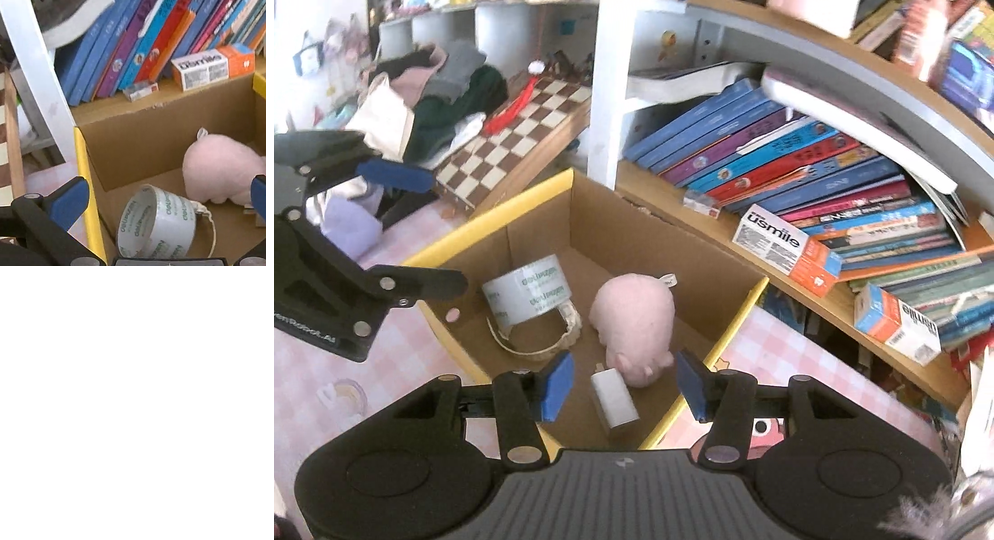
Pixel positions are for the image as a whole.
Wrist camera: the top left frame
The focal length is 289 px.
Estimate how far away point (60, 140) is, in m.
0.42
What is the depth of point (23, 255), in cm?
5.8
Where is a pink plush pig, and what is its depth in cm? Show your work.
Pixel: (222, 165)
Endpoints: (211, 202), (240, 142)
Span in the image = sqrt((240 - 211)^2 + (202 - 142)^2) = 67 px
Actual span ≈ 7.8 cm
Depth = focal length * actual span / span in the image = 289 * 7.8 / 67 = 33.6 cm
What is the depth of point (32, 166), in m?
0.47
